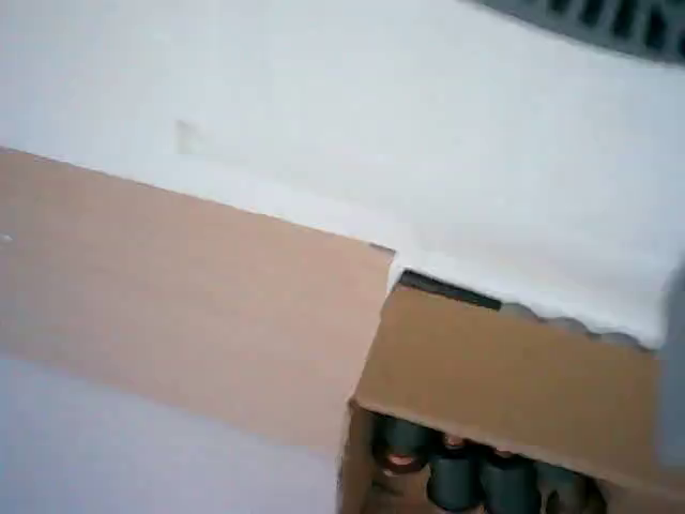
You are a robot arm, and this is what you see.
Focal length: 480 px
Operator: Less than 280 mm from the camera: is that where the spot at (476, 458) is?
Robot: Yes.
Operator: How far does the spot at (455, 450) lie from the point of view of this shot? Give it in millimeters. Number only.
Robot: 198
Operator: Report the depth value at the spot at (519, 468). Give it in millimeters. Number only.
Robot: 190
Operator: the camera and the spot at (533, 479) more than 400 mm apart?
Robot: No.
Operator: Q: distance between the spot at (533, 479) and the spot at (519, 468)? Give it in millimeters. Number only.
Robot: 8
